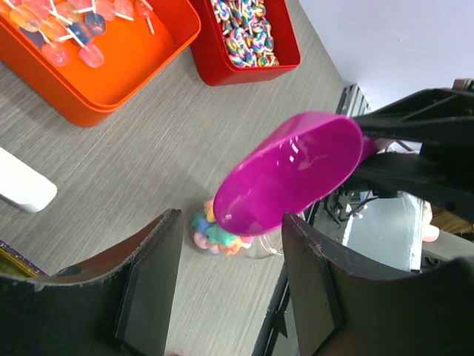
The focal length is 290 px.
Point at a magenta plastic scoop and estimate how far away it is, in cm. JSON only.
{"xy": [312, 153], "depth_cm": 19.7}
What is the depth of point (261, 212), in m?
0.170
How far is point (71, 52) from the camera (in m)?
0.290
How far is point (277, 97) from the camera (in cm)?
53.1
